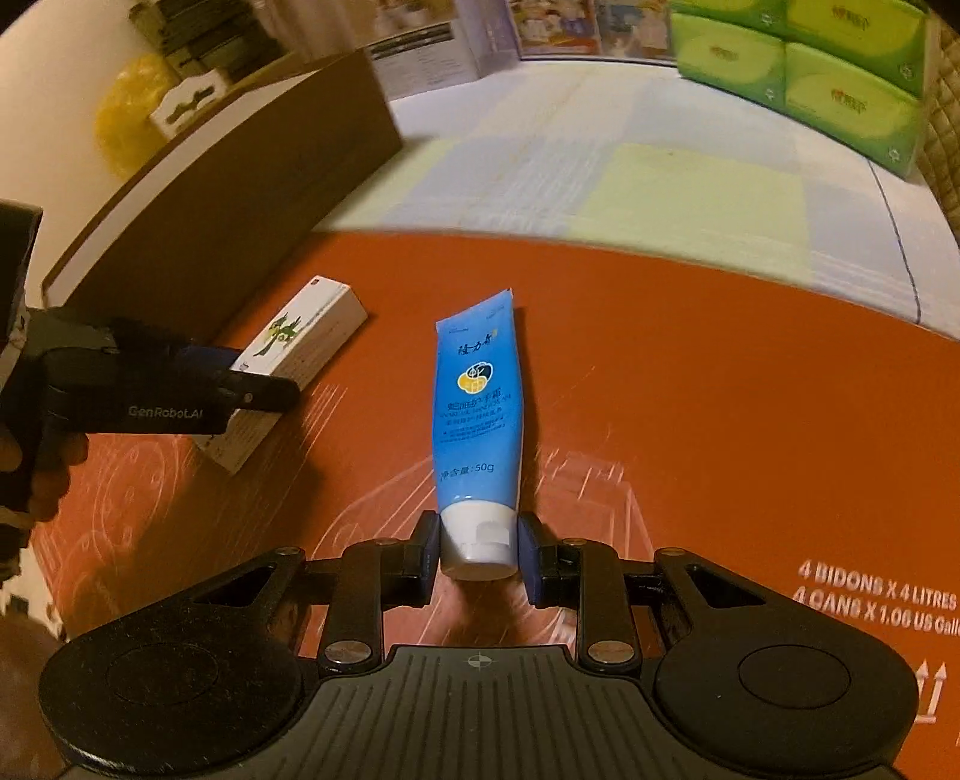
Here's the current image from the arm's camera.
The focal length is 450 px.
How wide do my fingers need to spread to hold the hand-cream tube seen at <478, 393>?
Approx. 3.4 centimeters.
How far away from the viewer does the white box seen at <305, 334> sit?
Approx. 24.0 centimeters.
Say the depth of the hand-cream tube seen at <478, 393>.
Approx. 17.3 centimeters.
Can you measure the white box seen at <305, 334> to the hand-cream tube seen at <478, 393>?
Approx. 12.5 centimeters.
